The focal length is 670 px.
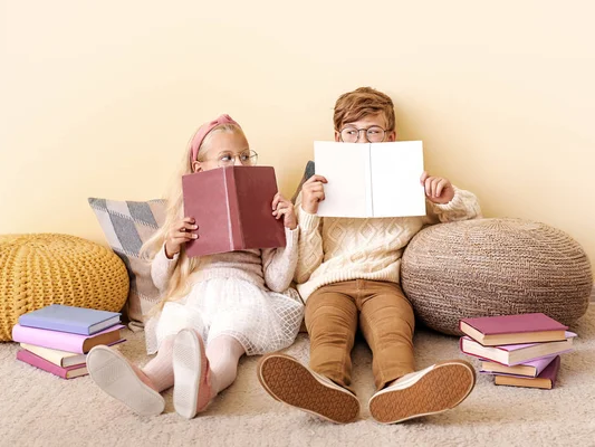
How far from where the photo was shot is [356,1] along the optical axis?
83.3 inches

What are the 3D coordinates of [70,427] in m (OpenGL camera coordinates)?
(-0.44, -0.40, -1.32)

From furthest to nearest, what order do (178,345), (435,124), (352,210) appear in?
1. (435,124)
2. (352,210)
3. (178,345)

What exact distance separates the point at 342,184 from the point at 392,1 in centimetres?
68

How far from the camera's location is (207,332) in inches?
69.1

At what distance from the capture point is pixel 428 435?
1.23m

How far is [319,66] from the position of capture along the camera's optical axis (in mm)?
2148

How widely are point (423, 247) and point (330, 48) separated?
737 mm

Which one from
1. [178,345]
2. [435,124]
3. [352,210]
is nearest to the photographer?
[178,345]

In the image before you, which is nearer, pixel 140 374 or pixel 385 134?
pixel 140 374

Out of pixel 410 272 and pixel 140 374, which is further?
pixel 410 272

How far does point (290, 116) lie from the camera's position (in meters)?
2.18

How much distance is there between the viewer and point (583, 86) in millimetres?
2110

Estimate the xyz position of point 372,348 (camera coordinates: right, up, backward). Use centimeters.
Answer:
(18, -29, -159)

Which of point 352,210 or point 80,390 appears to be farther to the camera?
point 352,210

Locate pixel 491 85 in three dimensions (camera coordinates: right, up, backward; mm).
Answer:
(615, 437, -2129)

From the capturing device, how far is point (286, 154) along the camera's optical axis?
2192mm

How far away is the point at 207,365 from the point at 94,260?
739 millimetres

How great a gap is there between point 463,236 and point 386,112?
0.45m

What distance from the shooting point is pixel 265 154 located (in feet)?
7.22

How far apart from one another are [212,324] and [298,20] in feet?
3.31

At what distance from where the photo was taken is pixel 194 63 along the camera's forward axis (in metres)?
2.18

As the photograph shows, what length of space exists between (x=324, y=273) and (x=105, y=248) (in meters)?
0.68
